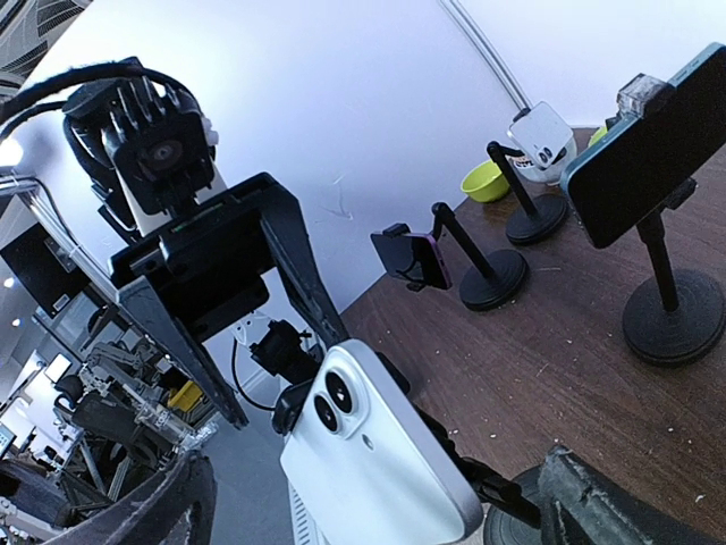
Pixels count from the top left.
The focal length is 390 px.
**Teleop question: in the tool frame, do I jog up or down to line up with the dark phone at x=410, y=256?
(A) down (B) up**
A

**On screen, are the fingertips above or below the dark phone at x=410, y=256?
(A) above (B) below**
B

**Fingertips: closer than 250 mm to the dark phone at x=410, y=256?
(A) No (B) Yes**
A

